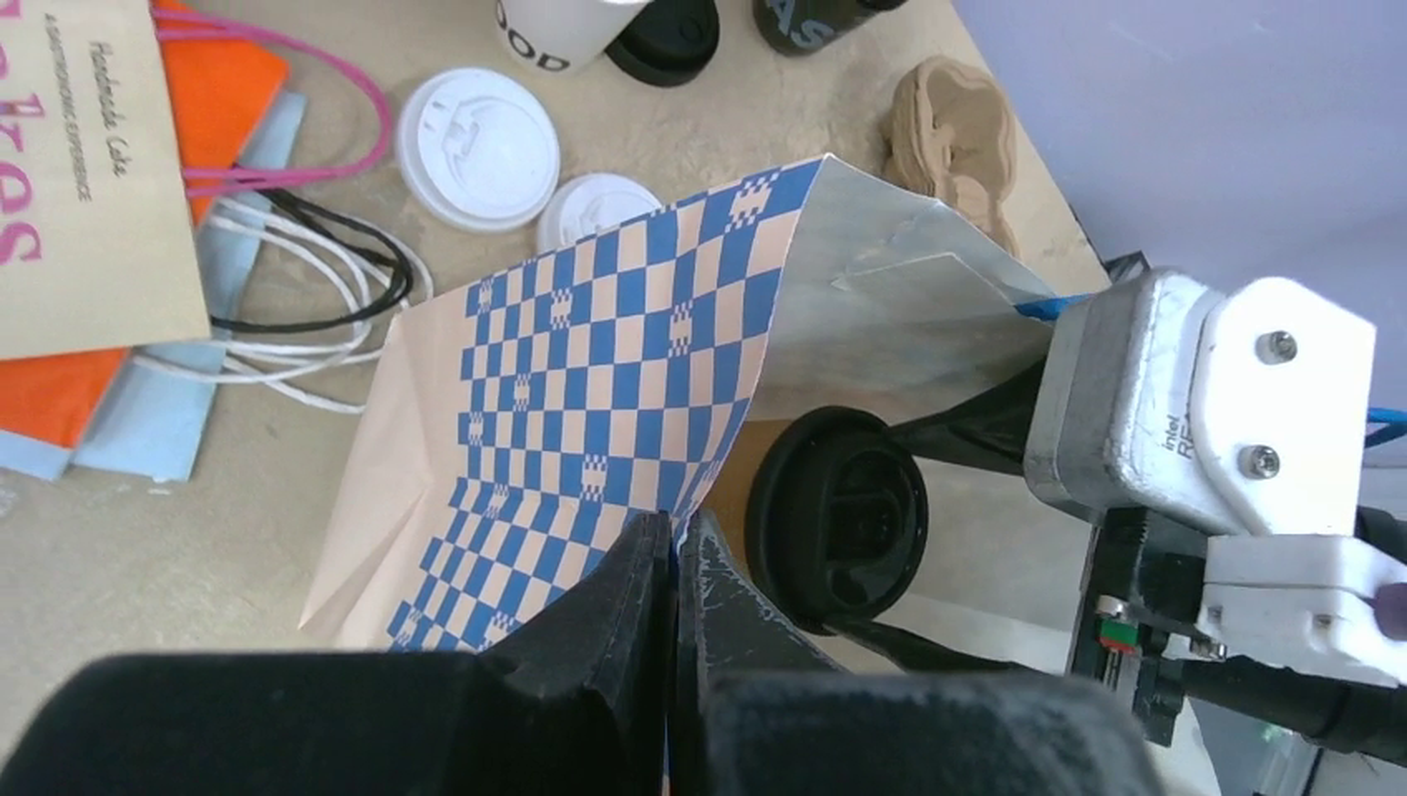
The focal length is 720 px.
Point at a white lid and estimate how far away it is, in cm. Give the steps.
Pixel: (477, 136)
Endpoints: (397, 150), (559, 150)
Size in the image = 559 - 397 = 162 px
Actual size ≈ 8.8 cm
Depth = focal length * actual size / size in the image = 720 * 8.8 / 162 = 39.1 cm
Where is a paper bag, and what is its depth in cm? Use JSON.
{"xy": [696, 307], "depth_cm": 16.2}
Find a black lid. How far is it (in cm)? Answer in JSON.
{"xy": [661, 50], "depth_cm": 45.9}
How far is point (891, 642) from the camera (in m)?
0.233
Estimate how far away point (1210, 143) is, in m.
0.609
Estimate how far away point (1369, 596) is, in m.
0.108
